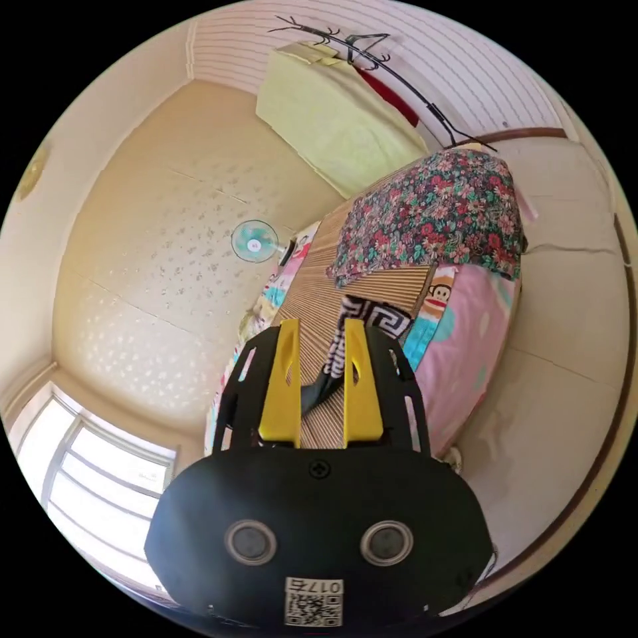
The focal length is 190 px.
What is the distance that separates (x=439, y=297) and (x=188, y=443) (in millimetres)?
2684

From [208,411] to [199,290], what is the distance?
4.542 ft

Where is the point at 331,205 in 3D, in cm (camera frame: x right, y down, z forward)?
(17.3, -131.8, 182.0)

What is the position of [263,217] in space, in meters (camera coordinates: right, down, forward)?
(-0.520, -1.055, 1.622)

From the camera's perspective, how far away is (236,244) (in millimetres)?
1366

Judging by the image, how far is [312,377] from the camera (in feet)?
1.812

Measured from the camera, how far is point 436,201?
12.68 inches

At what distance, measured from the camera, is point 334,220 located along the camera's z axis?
897 mm

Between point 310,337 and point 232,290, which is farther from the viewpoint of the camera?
point 232,290

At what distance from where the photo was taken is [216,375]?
1825mm

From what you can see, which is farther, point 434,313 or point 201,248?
point 201,248

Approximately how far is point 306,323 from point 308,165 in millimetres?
1944

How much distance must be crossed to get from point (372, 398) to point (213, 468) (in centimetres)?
6.3

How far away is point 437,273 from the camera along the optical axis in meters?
0.326

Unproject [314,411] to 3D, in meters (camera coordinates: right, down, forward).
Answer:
(-0.006, 0.235, 0.477)

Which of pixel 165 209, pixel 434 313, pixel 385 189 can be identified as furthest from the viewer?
pixel 165 209

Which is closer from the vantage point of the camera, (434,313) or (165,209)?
(434,313)

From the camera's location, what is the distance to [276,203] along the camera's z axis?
1.624 metres

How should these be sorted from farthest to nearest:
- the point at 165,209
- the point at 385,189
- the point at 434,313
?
1. the point at 165,209
2. the point at 385,189
3. the point at 434,313

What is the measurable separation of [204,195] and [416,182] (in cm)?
186.5

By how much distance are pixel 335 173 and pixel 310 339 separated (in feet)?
6.167

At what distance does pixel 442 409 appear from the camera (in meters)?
0.241

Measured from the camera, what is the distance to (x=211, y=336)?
170.9 centimetres
